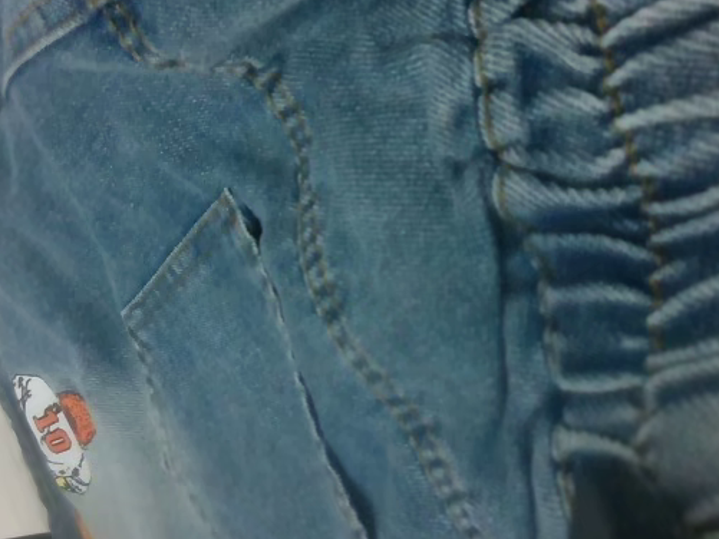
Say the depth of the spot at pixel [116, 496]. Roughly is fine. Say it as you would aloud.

Fourteen inches

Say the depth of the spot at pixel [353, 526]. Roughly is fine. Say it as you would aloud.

Nine inches

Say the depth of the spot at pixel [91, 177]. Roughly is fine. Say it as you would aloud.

Ten inches

